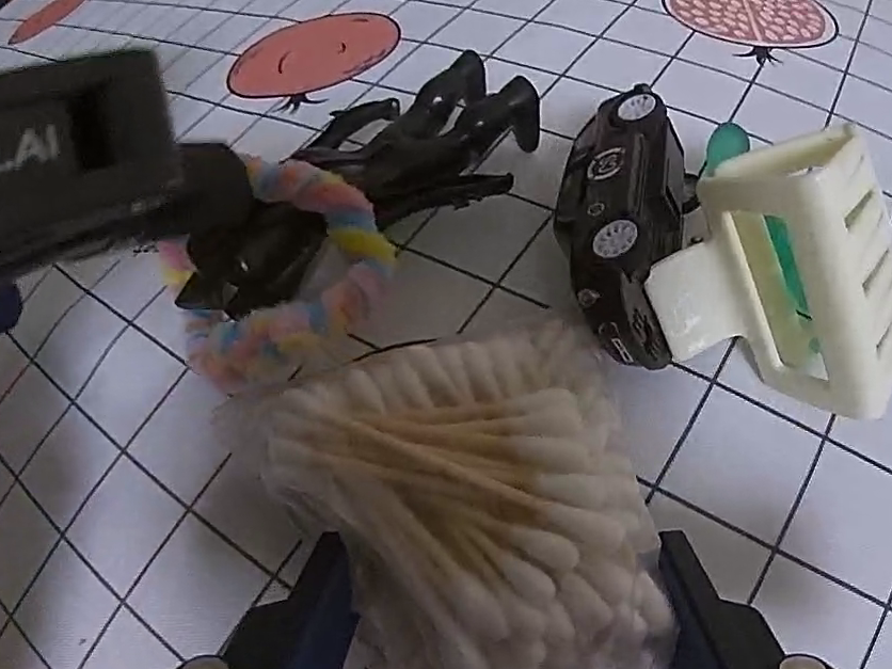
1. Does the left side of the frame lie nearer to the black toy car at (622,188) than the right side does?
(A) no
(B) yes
A
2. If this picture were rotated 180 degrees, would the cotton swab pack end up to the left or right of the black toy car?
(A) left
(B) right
B
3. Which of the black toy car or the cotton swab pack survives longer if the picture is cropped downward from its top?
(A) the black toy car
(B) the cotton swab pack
B
